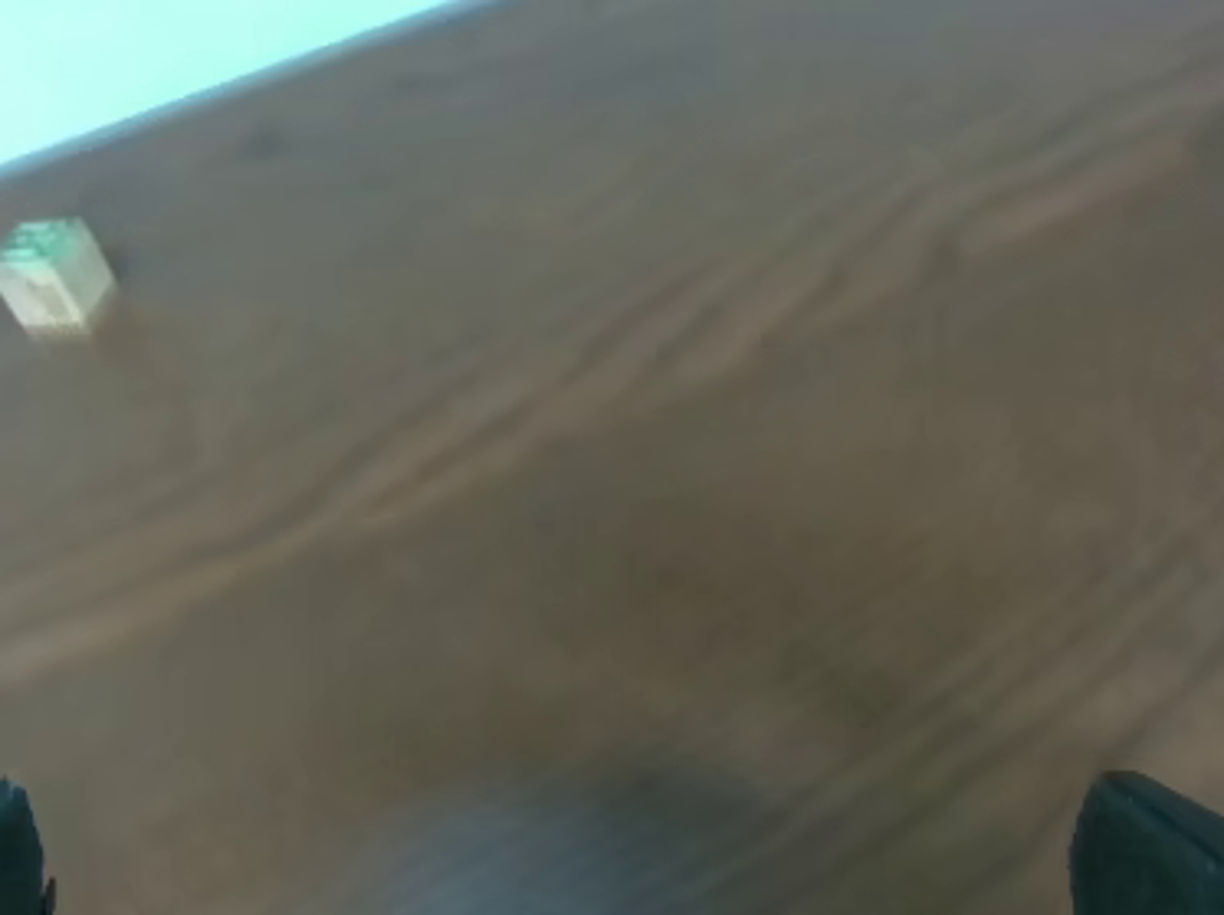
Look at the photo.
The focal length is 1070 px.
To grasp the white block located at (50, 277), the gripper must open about 1.5 in.
